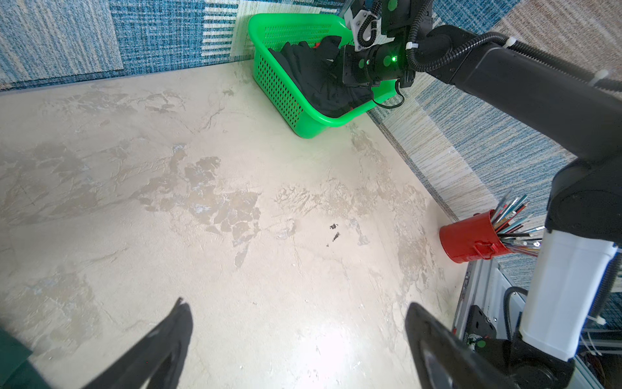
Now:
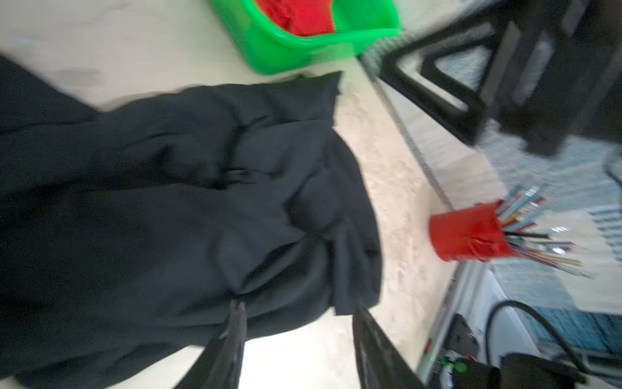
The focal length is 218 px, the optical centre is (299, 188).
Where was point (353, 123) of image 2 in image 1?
[371, 161]
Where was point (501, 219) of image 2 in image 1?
[495, 225]
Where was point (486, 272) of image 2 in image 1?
[494, 269]
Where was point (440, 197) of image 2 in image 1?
[445, 211]
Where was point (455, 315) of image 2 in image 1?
[472, 306]
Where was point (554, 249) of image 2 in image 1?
[534, 243]
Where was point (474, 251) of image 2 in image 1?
[478, 252]
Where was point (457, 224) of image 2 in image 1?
[462, 231]
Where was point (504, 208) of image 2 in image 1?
[496, 216]
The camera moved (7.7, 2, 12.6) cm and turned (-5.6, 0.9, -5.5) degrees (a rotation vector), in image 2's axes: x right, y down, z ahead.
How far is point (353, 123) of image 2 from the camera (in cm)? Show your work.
In image 1: (371, 161)
Lens distortion: small
Without the rotation = (371, 161) rotated by (5.6, -0.9, 5.5) degrees = (372, 146)
Parallax in y = 146 − 123 = 23 px
Pixels from centre = 146 − 188 = -42 px
Depth = (focal length × move down − pixels from centre × move ahead) ÷ parallax = (218 × 2 − (-42) × 12.6) ÷ 23 = (436 − (-529.2)) ÷ 23 = 965.2 ÷ 23 = 42.0 cm
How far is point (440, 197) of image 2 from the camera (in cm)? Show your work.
In image 1: (445, 211)
Lens distortion: small
Without the rotation = (445, 211) rotated by (5.6, -0.9, 5.5) degrees = (437, 203)
Parallax in y = 203 − 197 = 6 px, too small to triangulate
Depth ≈ 49.1 cm
